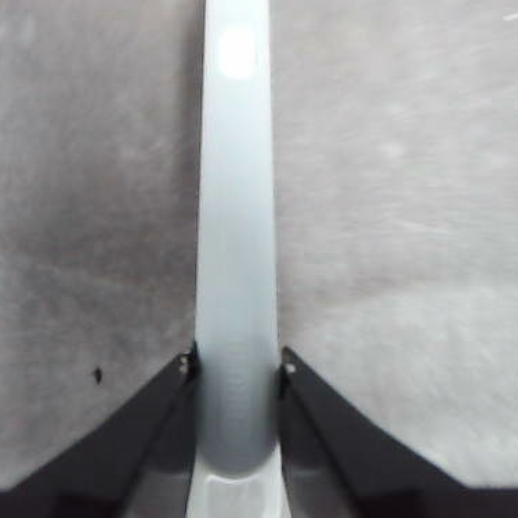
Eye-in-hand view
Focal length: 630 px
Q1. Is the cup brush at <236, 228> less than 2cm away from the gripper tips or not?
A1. No

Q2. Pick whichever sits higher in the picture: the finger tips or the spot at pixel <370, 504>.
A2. The finger tips

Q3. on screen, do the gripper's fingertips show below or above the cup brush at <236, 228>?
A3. Below

